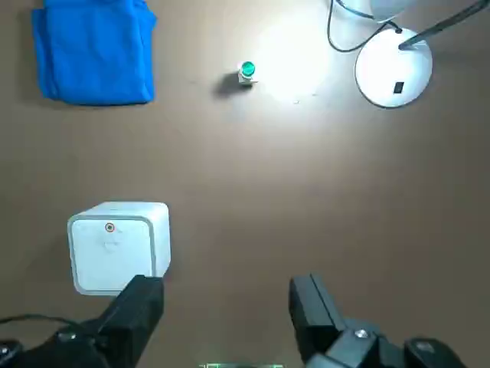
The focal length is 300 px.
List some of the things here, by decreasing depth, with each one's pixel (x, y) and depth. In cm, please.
- white desk lamp: [394, 67], 54.0 cm
- blue folded cloth: [89, 52], 52.2 cm
- white plastic box: [111, 243], 49.6 cm
- small green-capped bottle: [246, 72], 48.4 cm

